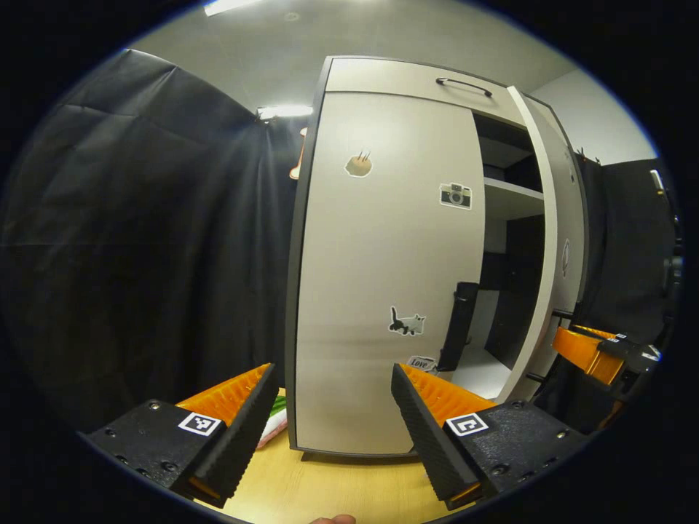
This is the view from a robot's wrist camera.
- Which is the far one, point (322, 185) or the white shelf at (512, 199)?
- Comparing the white shelf at (512, 199) and point (322, 185), the more distant object is the white shelf at (512, 199).
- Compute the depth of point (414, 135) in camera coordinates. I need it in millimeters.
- Point (414, 135) is at a depth of 290 mm.
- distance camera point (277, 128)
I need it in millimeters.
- The z-distance from the camera to point (277, 128) is 917 mm.
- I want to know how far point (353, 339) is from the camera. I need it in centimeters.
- Looking through the camera, point (353, 339) is about 30.3 cm away.
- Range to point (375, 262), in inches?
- Point (375, 262) lies at roughly 11.7 in from the camera.
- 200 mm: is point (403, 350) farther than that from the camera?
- yes
